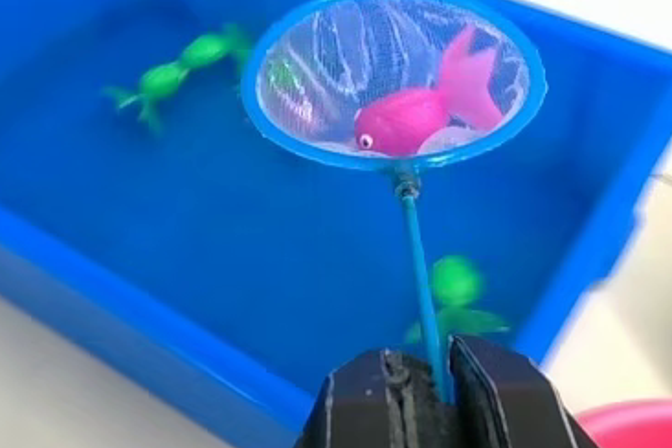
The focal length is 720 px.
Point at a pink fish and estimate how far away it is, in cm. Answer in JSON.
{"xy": [393, 125], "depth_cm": 18.4}
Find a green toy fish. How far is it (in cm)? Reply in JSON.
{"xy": [160, 83], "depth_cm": 32.1}
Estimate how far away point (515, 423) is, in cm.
6.8
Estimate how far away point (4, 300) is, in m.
0.277
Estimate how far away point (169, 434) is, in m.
0.249
